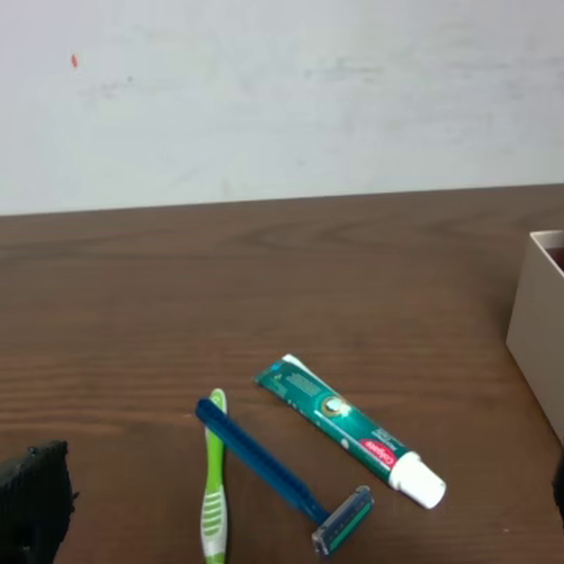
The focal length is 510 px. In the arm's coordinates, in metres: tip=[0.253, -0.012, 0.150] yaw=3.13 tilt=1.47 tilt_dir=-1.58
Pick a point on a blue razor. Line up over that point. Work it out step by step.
Blue razor: at (336, 524)
Spot straight below the gripper: below the image
Error right in the image ≈ 0.014 m
Error up in the image ≈ 0.085 m
Image right, in the arm's axes = (cos(yaw), sin(yaw)) = (cos(3.13), sin(3.13)) = (-1.000, 0.012)
Image up, in the arm's axes = (-sin(yaw), cos(yaw)) = (-0.012, -1.000)
Move = error right × image right + error up × image up = 0.014 × (-1.000, 0.012) + 0.085 × (-0.012, -1.000) = (-0.015, -0.085) m
Target = tip + move = (0.253, -0.012) + (-0.015, -0.085) = (0.238, -0.097) m
Distance to move = √((-0.015)² + (-0.085)²) = 0.086 m
Lined up already (within 0.02 m)? 0.086 ≥ 0.02, so no
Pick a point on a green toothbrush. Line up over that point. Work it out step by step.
Green toothbrush: at (213, 503)
Spot straight below the gripper: below the image
Error right in the image ≈ -0.046 m
Error up in the image ≈ 0.094 m
Image right, in the arm's axes = (cos(yaw), sin(yaw)) = (cos(3.13), sin(3.13)) = (-1.000, 0.012)
Image up, in the arm's axes = (-sin(yaw), cos(yaw)) = (-0.012, -1.000)
Move = error right × image right + error up × image up = -0.046 × (-1.000, 0.012) + 0.094 × (-0.012, -1.000) = (0.045, -0.095) m
Target = tip + move = (0.253, -0.012) + (0.045, -0.095) = (0.298, -0.107) m
Distance to move = √(0.045² + (-0.095)²) = 0.105 m
Lined up already (within 0.02 m)? 0.105 ≥ 0.02, so no
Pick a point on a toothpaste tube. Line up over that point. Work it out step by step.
Toothpaste tube: at (290, 381)
Spot straight below the gripper: below the image
Error right in the image ≈ -0.010 m
Error up in the image ≈ 0.183 m
Image right, in the arm's axes = (cos(yaw), sin(yaw)) = (cos(3.13), sin(3.13)) = (-1.000, 0.012)
Image up, in the arm's axes = (-sin(yaw), cos(yaw)) = (-0.012, -1.000)
Move = error right × image right + error up × image up = -0.010 × (-1.000, 0.012) + 0.183 × (-0.012, -1.000) = (0.008, -0.183) m
Target = tip + move = (0.253, -0.012) + (0.008, -0.183) = (0.261, -0.195) m
Distance to move = √(0.008² + (-0.183)²) = 0.183 m
Lined up already (within 0.02 m)? 0.183 ≥ 0.02, so no
